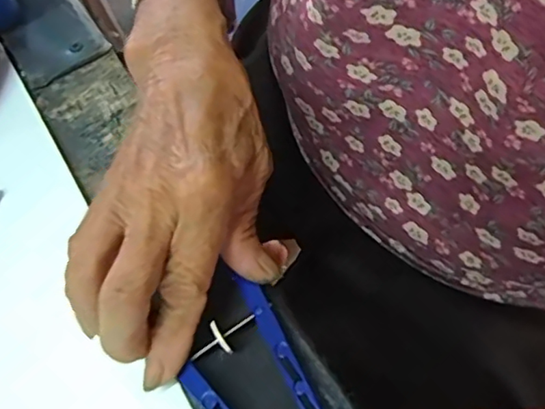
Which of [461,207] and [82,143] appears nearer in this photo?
[461,207]

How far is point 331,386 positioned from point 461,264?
0.326ft

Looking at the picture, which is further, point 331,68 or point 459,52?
point 331,68

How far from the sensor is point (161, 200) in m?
0.218

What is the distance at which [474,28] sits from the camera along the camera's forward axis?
20.0cm

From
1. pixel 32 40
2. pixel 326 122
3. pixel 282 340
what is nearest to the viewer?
pixel 282 340

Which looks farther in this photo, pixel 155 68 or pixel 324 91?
pixel 324 91

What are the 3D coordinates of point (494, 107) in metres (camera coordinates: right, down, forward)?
(0.089, -0.039, 0.210)

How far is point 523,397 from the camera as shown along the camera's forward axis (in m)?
0.303

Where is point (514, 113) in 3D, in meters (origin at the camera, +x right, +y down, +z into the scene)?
(0.093, -0.035, 0.202)

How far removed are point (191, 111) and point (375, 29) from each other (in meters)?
0.084

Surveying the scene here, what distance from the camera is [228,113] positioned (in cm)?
23.2

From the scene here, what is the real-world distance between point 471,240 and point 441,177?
36 mm

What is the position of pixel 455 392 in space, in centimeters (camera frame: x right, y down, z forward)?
(10.3, 10.4, 31.5)

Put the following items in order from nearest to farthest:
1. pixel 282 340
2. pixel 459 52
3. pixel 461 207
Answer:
pixel 459 52, pixel 282 340, pixel 461 207

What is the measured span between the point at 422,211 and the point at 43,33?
0.258 m

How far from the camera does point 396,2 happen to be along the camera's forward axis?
0.681ft

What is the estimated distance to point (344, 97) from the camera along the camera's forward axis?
0.264m

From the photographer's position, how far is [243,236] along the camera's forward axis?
236mm

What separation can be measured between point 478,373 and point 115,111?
255 mm

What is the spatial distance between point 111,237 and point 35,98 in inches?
6.18

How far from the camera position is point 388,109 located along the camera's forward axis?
26.0 cm

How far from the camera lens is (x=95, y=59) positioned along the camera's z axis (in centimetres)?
34.0
